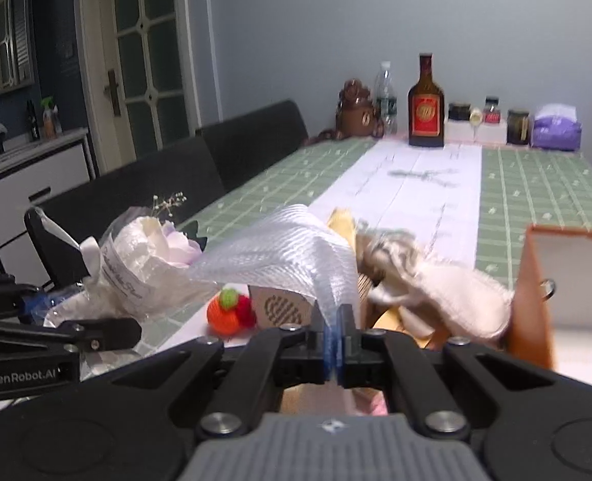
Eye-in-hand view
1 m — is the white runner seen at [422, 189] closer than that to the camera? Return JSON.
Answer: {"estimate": true}
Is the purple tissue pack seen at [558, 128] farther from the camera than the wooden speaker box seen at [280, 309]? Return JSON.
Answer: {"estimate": true}
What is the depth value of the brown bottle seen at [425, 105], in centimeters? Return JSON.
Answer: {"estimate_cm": 91.4}
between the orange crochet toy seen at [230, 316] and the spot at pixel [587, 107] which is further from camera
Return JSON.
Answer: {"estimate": "spot at pixel [587, 107]"}
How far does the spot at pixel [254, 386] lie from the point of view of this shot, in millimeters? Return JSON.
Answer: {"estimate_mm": 71}
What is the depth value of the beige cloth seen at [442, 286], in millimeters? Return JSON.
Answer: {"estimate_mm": 323}
